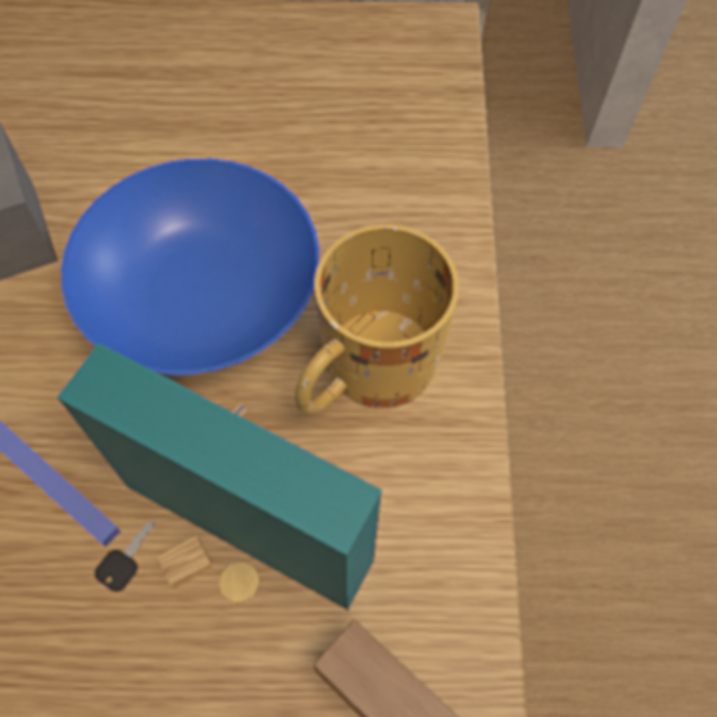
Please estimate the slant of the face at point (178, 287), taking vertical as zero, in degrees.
90°
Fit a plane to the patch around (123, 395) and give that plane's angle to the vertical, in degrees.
90°
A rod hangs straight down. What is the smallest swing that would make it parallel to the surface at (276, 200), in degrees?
33°
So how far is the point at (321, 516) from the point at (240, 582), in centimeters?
16 centimeters
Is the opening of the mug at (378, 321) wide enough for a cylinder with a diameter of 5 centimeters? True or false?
True
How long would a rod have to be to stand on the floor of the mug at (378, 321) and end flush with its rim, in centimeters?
10 centimeters
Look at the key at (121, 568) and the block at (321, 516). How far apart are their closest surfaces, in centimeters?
1 centimeter
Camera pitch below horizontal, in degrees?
63°
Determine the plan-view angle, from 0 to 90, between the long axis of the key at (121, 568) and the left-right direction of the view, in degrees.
57°
